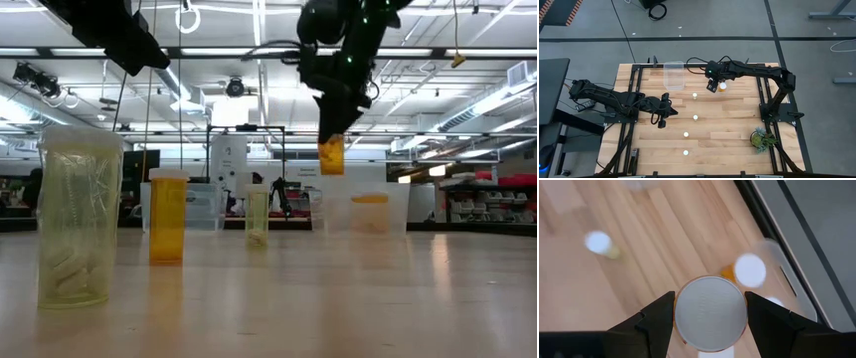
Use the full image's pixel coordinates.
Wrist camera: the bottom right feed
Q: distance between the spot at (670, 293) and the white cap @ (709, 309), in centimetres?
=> Looks like 2.7 centimetres.
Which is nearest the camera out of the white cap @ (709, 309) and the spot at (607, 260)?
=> The nearer one is the white cap @ (709, 309).
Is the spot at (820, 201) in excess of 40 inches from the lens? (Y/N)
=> Y
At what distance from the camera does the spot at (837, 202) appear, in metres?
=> I'd estimate 1.468 metres.
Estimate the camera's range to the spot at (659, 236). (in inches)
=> Its depth is about 10.6 inches.
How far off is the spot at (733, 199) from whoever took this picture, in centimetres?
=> Maybe 30.3 centimetres.
